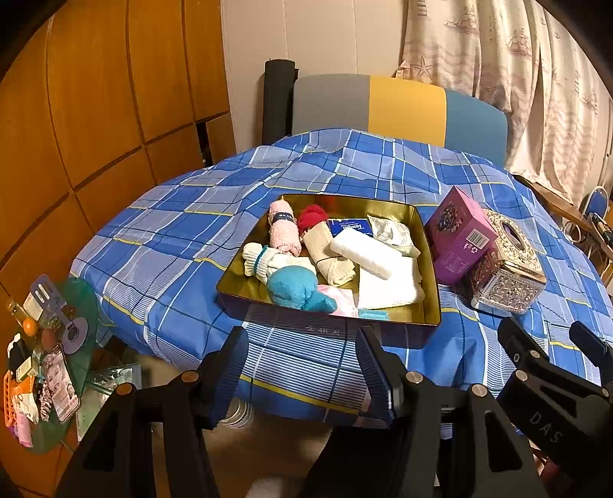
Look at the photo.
**Question:** Can you see whether the spot at x=358, y=320 or the spot at x=189, y=92 is farther from the camera? Tell me briefly.
**Answer:** The spot at x=189, y=92, I'd say.

**Question:** What's the distance between the spot at x=426, y=318 and the spot at x=189, y=92 in cm? Tell me briefly.
**Answer:** About 135.8 cm, straight-line.

**Question:** distance camera the spot at x=440, y=131
Report lengths in cm. Tell me briefly.
**Answer:** Approximately 82.5 cm.

**Question:** Checking: how far is the spot at x=295, y=115 from the spot at x=358, y=320 in cm? Tell me briefly.
**Answer:** 112.7 cm

**Question:** From this vantage point, how far off is the spot at x=426, y=318 in cm? Answer in a sentence.
**Answer:** The camera is 27.3 cm from the spot at x=426, y=318.

